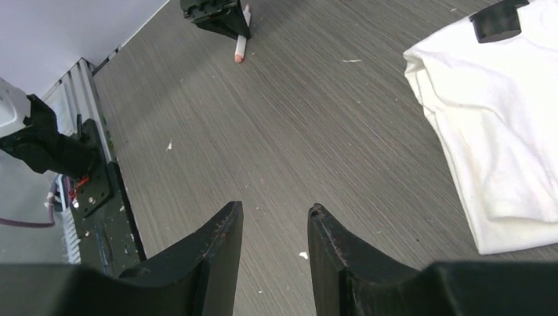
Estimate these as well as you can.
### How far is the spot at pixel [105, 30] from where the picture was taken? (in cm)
74.9

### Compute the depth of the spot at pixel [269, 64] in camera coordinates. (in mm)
485

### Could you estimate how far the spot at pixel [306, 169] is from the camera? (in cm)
39.2

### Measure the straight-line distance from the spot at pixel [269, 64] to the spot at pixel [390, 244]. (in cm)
29.6

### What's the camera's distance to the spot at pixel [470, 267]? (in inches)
1.3

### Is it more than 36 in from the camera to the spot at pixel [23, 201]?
Nope

